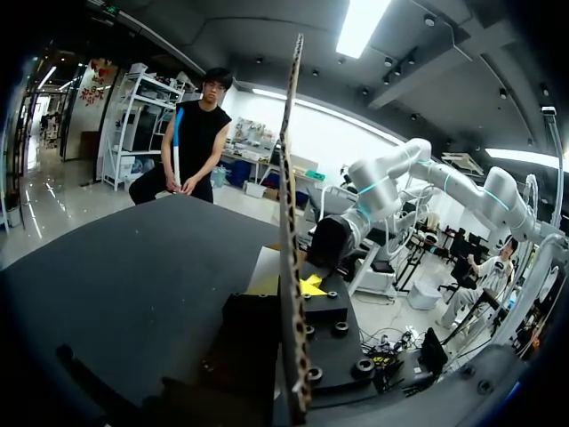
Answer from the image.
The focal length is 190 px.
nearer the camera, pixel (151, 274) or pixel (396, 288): Pixel (151, 274)
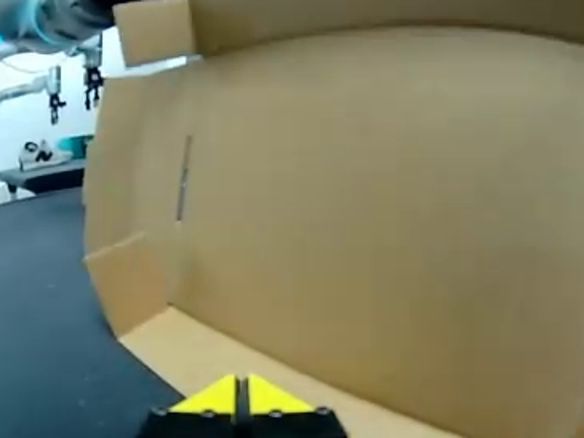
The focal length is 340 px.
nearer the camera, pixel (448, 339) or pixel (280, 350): Pixel (448, 339)
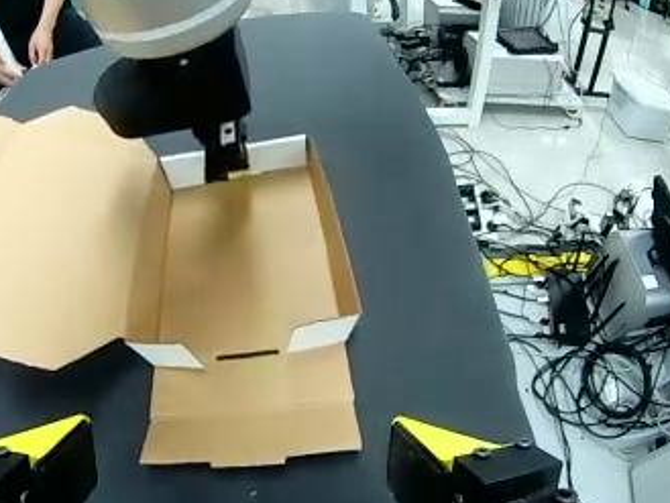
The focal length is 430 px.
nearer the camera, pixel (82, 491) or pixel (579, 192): Pixel (82, 491)
